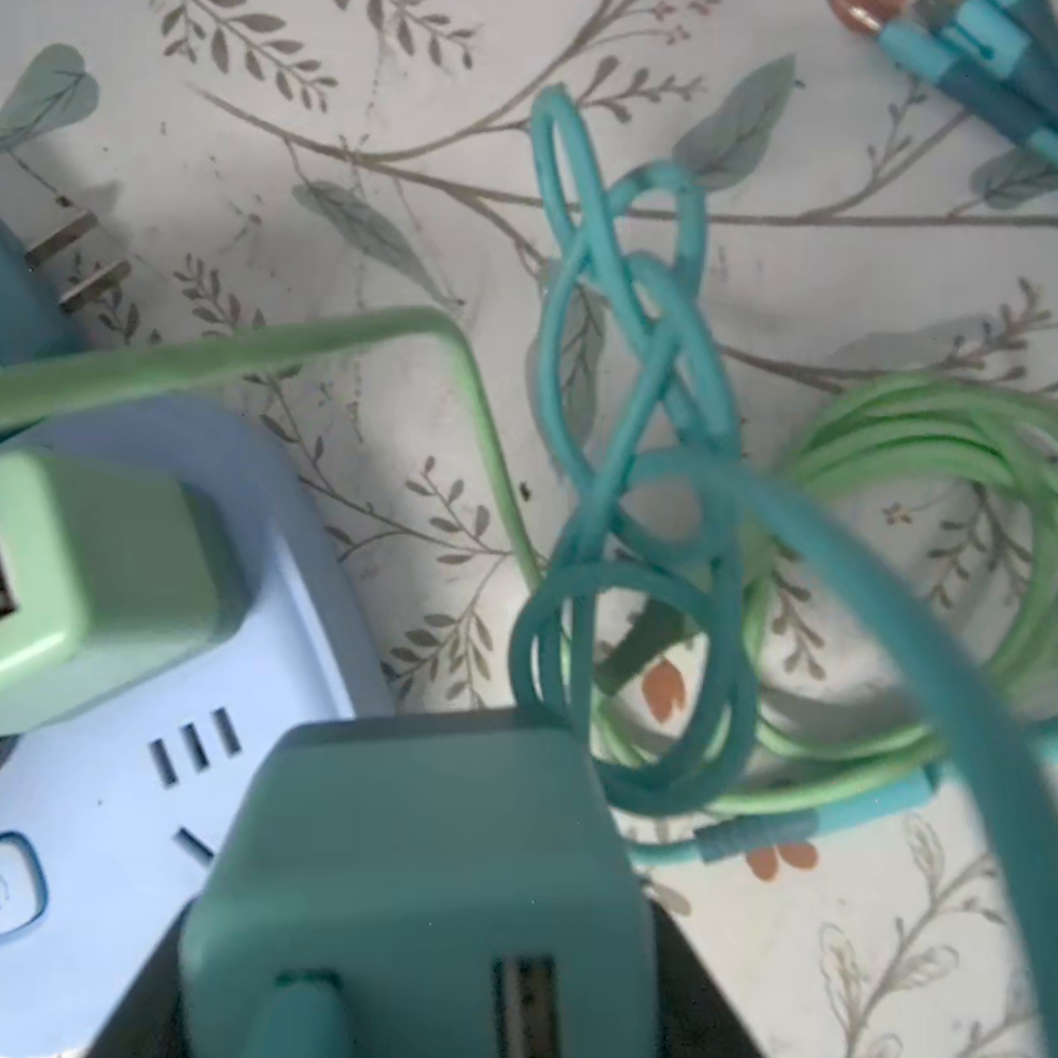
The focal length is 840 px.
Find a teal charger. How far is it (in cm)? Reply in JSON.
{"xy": [418, 934], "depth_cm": 6.9}
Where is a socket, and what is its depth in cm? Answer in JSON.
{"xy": [36, 897], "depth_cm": 14.8}
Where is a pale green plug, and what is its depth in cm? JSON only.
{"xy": [52, 570], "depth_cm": 9.9}
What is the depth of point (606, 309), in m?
0.17
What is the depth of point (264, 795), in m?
0.09
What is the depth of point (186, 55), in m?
0.18
